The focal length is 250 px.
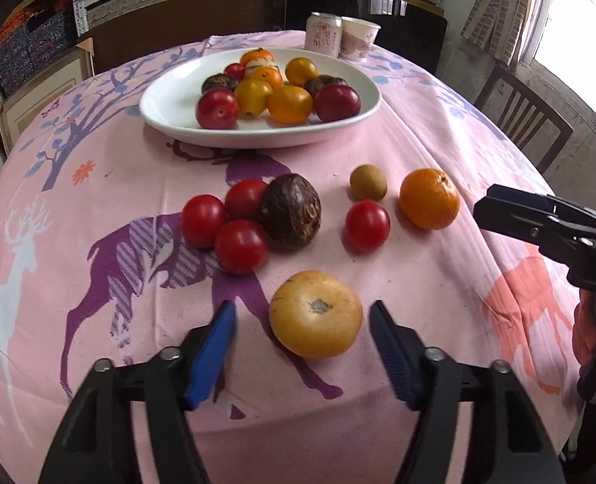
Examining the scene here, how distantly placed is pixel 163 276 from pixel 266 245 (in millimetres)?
68

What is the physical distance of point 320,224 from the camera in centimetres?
14.8

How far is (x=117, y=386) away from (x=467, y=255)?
22.0cm

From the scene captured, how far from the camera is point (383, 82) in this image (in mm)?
314

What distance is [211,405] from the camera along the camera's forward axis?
0.328ft

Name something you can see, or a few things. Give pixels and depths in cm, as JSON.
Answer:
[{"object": "tablecloth", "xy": [426, 147], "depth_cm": 23.0}, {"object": "yellow fruit", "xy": [316, 313], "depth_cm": 10.2}]

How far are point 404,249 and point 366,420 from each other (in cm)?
11.1

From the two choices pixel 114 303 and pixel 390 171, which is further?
pixel 390 171

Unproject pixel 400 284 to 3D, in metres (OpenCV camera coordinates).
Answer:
(0.064, 0.027, 0.145)

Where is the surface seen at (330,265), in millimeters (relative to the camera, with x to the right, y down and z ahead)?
(19, 14, 149)

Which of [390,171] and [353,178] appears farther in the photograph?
[390,171]

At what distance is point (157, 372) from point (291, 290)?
0.066 m

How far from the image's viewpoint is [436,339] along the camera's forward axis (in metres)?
0.125

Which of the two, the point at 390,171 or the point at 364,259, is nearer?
the point at 364,259

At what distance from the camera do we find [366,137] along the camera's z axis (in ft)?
0.732

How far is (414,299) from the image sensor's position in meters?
0.140

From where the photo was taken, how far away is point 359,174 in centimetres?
16.6

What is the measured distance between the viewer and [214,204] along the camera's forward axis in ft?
0.449
